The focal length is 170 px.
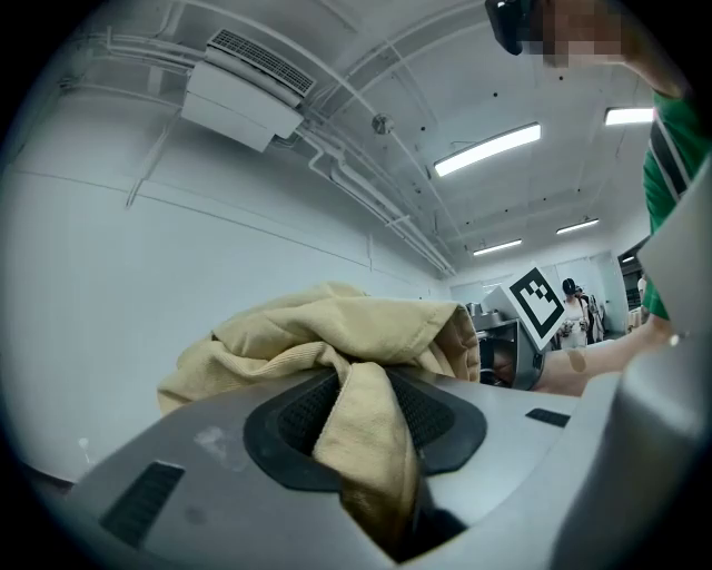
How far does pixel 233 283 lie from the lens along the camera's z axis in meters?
1.059

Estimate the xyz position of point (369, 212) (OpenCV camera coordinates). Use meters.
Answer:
(0.182, -1.222, 2.702)

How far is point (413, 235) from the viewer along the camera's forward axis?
106.73 inches

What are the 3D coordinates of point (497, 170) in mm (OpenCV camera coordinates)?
(2272, -1865, 1969)

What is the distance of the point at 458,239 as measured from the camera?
400.4 centimetres

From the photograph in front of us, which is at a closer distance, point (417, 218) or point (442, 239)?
point (417, 218)

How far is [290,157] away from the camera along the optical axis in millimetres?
1646

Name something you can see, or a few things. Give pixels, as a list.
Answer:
- tan garment (367,434)

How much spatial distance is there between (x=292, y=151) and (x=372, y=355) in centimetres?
244.2

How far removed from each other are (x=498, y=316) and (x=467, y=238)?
4.860 meters

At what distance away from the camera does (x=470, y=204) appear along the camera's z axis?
113.26 inches

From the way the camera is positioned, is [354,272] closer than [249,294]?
No

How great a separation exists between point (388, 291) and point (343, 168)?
1.813 meters

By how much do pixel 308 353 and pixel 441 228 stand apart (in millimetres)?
4690

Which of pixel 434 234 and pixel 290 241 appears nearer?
pixel 290 241

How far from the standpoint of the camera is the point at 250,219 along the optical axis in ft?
4.060

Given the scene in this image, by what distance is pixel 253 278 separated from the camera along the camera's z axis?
1.182 metres

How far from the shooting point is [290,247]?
4.903ft
